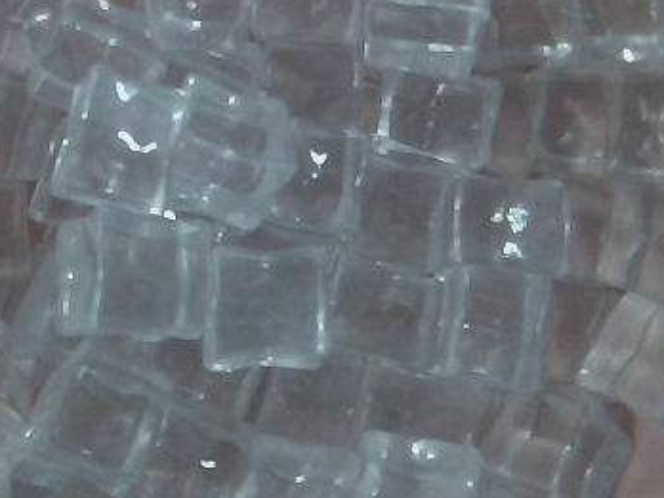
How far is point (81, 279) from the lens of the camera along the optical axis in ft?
0.54

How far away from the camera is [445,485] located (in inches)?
6.72

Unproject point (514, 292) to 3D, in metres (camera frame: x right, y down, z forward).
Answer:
(0.037, 0.009, 0.188)

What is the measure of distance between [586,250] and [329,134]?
60 millimetres

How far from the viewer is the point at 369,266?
0.18 m

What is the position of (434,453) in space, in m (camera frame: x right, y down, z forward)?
(0.019, 0.038, 0.173)

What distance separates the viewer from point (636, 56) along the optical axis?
181 millimetres

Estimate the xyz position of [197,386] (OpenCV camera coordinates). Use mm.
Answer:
(-26, 26, 172)

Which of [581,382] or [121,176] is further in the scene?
[581,382]

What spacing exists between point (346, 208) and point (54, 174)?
59mm

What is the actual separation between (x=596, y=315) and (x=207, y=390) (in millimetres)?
83

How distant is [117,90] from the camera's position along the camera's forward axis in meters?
0.17

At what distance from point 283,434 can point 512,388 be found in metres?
0.05

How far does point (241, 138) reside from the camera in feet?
0.57

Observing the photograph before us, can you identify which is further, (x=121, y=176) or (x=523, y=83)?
(x=523, y=83)

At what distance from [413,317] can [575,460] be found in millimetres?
42

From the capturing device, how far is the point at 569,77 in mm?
190

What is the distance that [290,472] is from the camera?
173mm

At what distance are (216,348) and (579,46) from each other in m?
0.10

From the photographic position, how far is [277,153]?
0.18 meters

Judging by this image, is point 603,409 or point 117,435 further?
point 603,409
